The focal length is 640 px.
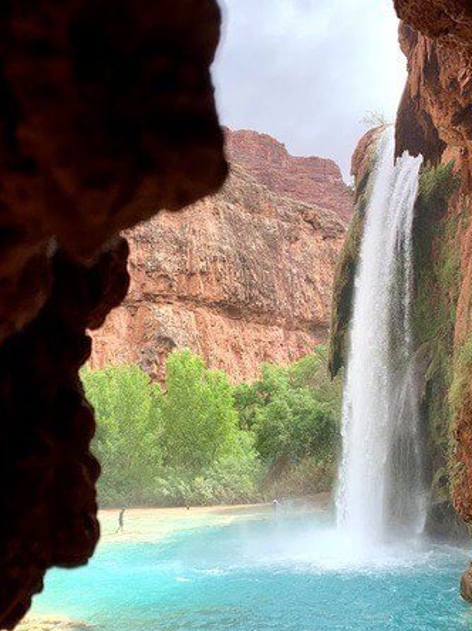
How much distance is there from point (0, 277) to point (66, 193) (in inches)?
18.0

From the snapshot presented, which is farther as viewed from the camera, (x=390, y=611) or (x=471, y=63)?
(x=390, y=611)

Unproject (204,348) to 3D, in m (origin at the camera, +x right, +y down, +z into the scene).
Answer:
(-2.37, 2.41, 47.30)

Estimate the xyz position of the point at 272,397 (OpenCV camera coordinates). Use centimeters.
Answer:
(198, 448, 3590)

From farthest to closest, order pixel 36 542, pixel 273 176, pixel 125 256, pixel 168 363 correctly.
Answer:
pixel 273 176
pixel 168 363
pixel 125 256
pixel 36 542

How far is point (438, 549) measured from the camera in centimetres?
1781

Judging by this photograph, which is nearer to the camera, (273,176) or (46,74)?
(46,74)

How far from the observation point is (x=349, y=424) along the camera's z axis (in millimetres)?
22872

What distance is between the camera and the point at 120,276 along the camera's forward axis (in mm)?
3348

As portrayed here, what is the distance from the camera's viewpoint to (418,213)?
20.5 m

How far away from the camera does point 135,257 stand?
149 ft

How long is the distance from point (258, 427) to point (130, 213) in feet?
106

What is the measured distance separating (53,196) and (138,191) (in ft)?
0.72

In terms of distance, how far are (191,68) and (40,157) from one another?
0.46 metres

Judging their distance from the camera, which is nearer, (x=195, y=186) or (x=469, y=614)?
(x=195, y=186)

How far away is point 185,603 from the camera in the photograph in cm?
1449

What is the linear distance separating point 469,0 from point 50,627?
12.7m

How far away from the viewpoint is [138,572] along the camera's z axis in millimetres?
18248

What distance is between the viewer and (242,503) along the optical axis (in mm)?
34898

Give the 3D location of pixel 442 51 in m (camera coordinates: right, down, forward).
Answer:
(3.81, -4.87, 11.65)

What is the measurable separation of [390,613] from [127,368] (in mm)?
26646

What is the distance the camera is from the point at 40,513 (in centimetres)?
279

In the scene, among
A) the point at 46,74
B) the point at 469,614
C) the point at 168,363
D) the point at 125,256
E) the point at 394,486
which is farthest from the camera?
the point at 168,363
